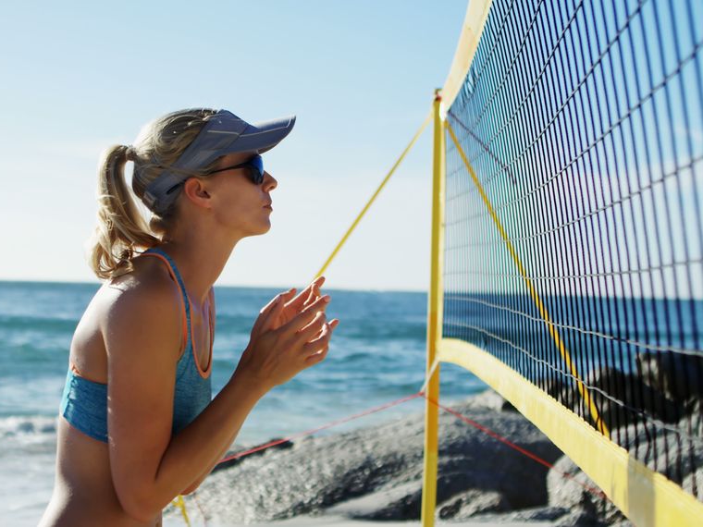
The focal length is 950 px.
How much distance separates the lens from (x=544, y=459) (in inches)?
265

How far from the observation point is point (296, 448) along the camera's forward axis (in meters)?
7.57

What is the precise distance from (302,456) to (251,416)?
616cm

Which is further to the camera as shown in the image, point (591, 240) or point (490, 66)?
point (490, 66)

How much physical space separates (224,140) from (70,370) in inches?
23.0

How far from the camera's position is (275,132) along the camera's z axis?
2123 mm

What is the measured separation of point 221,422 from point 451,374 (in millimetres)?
19519

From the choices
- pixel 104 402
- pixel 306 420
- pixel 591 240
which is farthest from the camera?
pixel 306 420

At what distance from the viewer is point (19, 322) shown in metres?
35.8

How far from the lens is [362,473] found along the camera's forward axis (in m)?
6.52

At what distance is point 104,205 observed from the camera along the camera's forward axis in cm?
206

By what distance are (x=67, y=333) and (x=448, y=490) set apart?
28.2 metres

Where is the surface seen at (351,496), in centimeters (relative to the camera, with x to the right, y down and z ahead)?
(0, 154, 627)

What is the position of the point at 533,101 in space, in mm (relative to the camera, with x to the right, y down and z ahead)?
(569, -510, 3024)

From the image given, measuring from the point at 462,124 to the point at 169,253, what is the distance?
2.53 m

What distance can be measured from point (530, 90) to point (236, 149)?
1.33 metres

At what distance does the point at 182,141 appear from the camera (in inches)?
79.5

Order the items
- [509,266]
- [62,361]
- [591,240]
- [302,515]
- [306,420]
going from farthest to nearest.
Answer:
1. [62,361]
2. [306,420]
3. [302,515]
4. [509,266]
5. [591,240]

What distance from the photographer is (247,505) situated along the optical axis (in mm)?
6261

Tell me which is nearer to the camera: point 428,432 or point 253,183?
point 253,183

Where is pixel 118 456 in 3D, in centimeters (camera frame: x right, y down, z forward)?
(-44, 37, 179)

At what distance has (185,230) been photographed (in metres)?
2.07

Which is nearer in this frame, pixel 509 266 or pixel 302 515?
pixel 509 266
